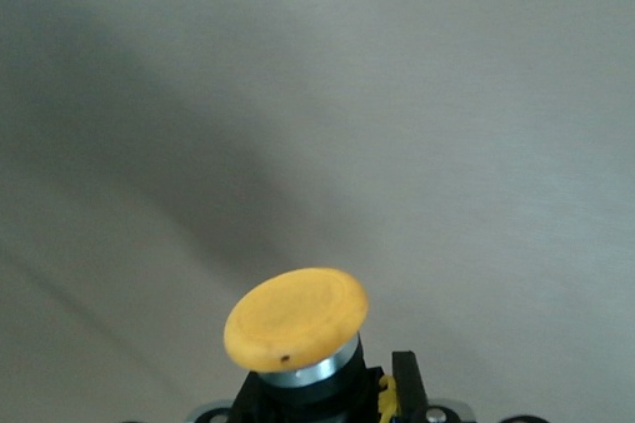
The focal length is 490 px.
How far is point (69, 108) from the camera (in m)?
0.245
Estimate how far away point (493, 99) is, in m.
0.242
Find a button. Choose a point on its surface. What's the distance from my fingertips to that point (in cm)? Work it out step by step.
Where the fingertips would meet: pixel (337, 375), depth ≈ 16.4 cm
Button: pixel (295, 318), depth ≈ 12.8 cm
Ahead = object depth - fingertip depth = 12.8 - 16.4 = -3.6 cm
Right of the fingertips ≈ -0.9 cm
Down from the fingertips ≈ -2.8 cm
Straight-line distance = √(ahead² + right² + down²) = √((-3.6)² + (-0.9)² + (-2.8)²) = 4.6 cm
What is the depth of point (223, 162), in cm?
24.9
